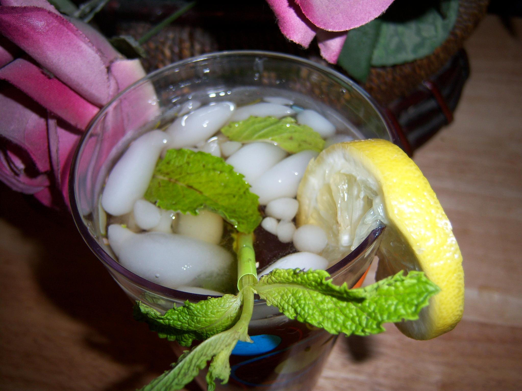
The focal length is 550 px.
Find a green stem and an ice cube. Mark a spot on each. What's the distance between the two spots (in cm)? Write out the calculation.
Green stem: at (246, 260), depth ~ 15.6 cm
Ice cube: at (168, 256), depth ~ 16.2 cm
Offset across the image ~ 2.3 cm
Depth offset = 16.2 - 15.6 = 0.6 cm
Straight-line distance = sqrt(offset across the image**2 + depth offset**2) = sqrt(2.3**2 + 0.6**2) = 2.4 cm
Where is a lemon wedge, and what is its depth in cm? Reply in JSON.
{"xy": [394, 205], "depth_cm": 13.4}
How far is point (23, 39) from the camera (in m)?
0.158
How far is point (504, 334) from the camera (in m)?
0.205
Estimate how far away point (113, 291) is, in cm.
21.7
